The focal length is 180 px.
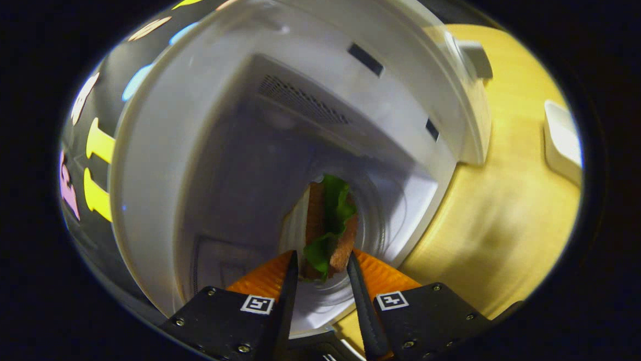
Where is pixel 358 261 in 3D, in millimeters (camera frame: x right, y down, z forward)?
(27, 65, 111)

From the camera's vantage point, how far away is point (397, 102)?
0.080 metres

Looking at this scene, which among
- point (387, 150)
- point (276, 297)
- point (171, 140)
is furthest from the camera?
point (387, 150)

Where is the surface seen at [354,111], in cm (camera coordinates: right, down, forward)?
(1.7, -3.8, 7.7)

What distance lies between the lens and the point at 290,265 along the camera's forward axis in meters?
0.104

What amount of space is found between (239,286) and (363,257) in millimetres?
89

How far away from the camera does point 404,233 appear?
149 millimetres

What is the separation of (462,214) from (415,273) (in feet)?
0.299

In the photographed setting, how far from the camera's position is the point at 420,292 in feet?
0.195

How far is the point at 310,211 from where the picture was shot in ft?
0.385

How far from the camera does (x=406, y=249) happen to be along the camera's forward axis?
154 mm

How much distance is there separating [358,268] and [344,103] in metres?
0.111

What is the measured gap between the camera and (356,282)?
88 mm

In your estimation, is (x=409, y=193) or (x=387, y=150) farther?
(x=409, y=193)

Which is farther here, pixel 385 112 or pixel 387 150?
pixel 387 150

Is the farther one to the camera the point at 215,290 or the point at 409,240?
the point at 409,240

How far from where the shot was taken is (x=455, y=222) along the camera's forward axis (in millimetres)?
140

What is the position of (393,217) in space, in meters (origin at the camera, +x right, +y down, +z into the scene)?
(0.074, 0.043, 0.162)

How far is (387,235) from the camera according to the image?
6.32 inches

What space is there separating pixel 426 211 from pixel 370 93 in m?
0.130

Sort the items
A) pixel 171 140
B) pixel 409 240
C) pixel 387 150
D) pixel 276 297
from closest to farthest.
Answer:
pixel 171 140 < pixel 276 297 < pixel 387 150 < pixel 409 240

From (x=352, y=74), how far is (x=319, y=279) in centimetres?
13.8
